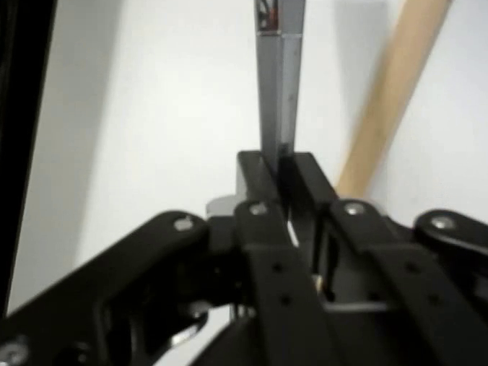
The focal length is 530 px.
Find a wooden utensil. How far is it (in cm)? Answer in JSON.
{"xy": [402, 57], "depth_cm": 20.9}
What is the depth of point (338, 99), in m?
0.213
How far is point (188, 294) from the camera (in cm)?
12.1
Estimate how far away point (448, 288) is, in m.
0.092
